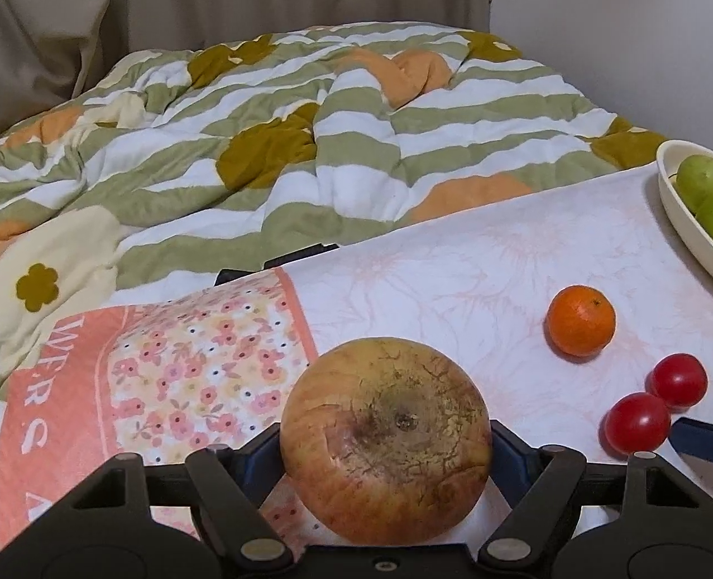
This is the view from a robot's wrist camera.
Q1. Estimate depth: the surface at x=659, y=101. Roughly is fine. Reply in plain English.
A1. Looking through the camera, the surface at x=659, y=101 is about 703 mm away.

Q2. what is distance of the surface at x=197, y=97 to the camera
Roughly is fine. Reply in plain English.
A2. The depth of the surface at x=197, y=97 is 748 mm.

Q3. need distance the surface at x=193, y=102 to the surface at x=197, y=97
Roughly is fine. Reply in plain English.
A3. The actual distance between the surface at x=193, y=102 and the surface at x=197, y=97 is close to 21 mm.

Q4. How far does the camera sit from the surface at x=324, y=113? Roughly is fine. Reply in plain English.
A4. Seen from the camera, the surface at x=324, y=113 lies at a depth of 605 mm.

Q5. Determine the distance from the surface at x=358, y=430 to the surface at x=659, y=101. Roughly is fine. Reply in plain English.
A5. As the crow flies, the surface at x=358, y=430 to the surface at x=659, y=101 is 1031 mm.

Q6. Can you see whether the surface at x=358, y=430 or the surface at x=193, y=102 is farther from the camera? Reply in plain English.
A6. Of the surface at x=358, y=430 and the surface at x=193, y=102, the one with the larger depth is the surface at x=193, y=102.

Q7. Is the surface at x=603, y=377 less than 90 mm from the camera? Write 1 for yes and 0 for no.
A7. 0

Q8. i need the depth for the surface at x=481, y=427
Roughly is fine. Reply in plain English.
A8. The surface at x=481, y=427 sits 117 mm from the camera.

